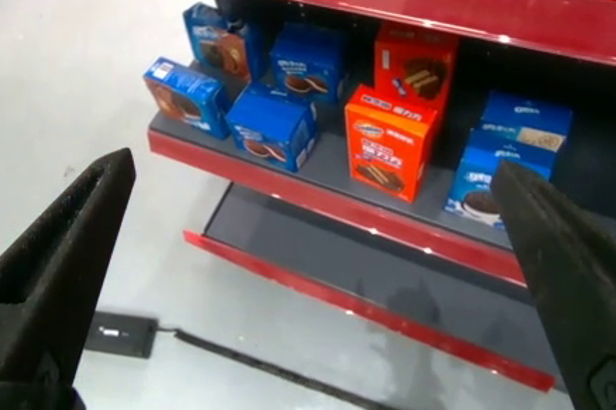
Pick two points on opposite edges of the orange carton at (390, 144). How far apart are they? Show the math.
Physical span ≈ 10.5 cm
Endpoints: (347, 130), (427, 157)
Span in pixels = √((427 - 347)² + (157 - 130)²) = 84 px
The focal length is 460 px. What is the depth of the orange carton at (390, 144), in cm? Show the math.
Distance = focal length × physical span / span in pixels = 460 × 10.5 / 84 = 57.5 cm
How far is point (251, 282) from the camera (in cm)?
117.7
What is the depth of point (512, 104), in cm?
56.7
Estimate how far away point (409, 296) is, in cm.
104.0
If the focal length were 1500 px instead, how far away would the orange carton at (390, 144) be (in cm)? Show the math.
Distance = focal length × physical span / span in pixels = 1500 × 10.5 / 84 = 187.5 cm
